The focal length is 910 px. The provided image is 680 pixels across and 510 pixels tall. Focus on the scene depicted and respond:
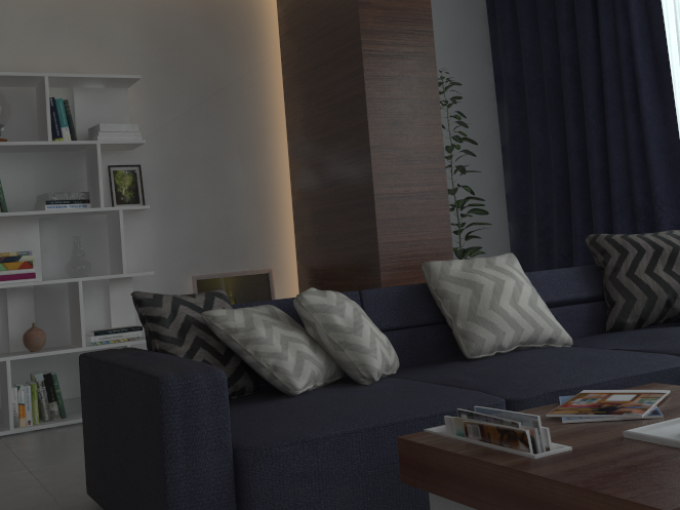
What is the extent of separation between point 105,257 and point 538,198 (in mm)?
2760

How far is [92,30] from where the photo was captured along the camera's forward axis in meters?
5.19

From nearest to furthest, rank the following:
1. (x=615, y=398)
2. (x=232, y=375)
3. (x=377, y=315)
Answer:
(x=615, y=398), (x=232, y=375), (x=377, y=315)

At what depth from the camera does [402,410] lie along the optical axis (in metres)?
2.57

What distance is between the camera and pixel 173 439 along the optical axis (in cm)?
227

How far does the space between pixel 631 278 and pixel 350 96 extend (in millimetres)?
1779

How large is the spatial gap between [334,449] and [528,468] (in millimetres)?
831

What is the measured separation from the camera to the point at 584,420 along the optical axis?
6.57ft

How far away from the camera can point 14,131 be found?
4999 millimetres

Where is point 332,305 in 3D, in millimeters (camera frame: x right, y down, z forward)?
(-23, 168, 3100)

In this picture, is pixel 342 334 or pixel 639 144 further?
pixel 639 144

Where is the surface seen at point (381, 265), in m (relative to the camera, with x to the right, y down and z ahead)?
(0.21, 0.05, 4.64)

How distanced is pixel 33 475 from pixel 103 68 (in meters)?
2.45

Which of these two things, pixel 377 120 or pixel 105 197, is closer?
pixel 377 120

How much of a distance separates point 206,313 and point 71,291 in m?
2.29

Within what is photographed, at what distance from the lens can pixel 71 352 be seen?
189 inches

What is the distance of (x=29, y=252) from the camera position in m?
4.78

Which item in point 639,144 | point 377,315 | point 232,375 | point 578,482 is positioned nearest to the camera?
point 578,482

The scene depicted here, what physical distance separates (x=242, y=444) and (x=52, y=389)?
277 centimetres

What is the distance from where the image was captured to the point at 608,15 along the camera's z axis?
524 cm

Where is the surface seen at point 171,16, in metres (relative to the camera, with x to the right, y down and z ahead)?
(-1.00, -1.42, 5.40)

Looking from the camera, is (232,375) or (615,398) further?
(232,375)

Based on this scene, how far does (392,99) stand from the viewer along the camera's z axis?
15.4ft
